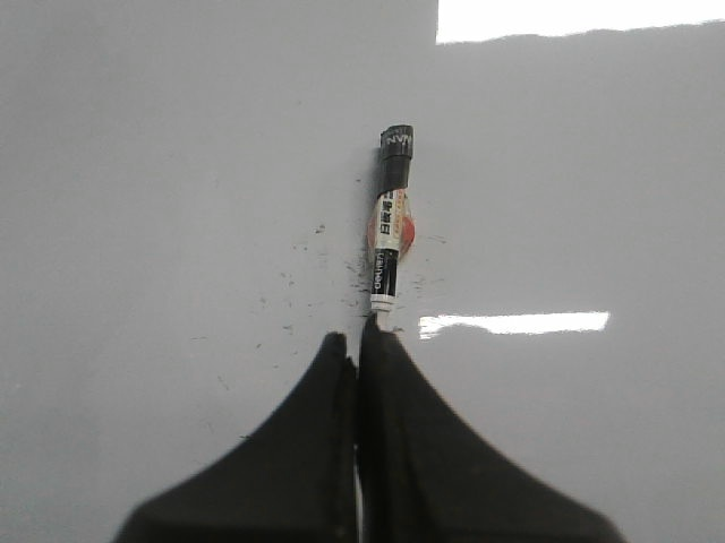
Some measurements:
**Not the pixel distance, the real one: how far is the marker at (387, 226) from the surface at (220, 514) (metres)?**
0.280 metres

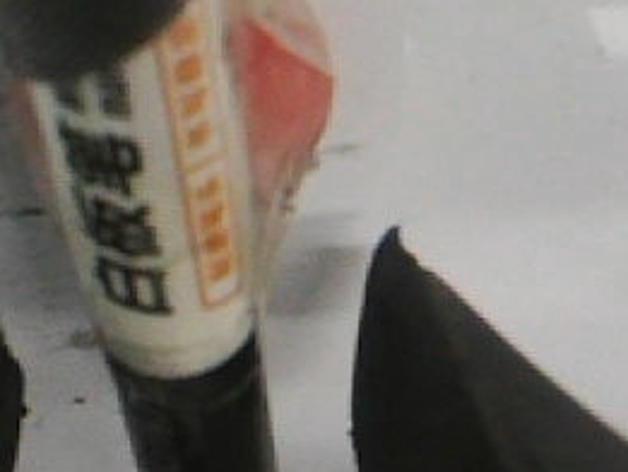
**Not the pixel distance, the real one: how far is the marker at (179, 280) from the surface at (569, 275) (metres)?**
0.062 metres

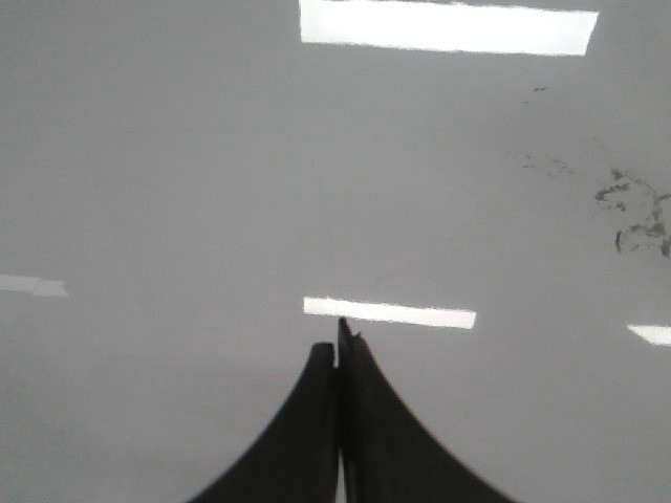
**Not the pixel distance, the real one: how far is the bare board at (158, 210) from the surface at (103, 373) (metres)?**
0.113 metres

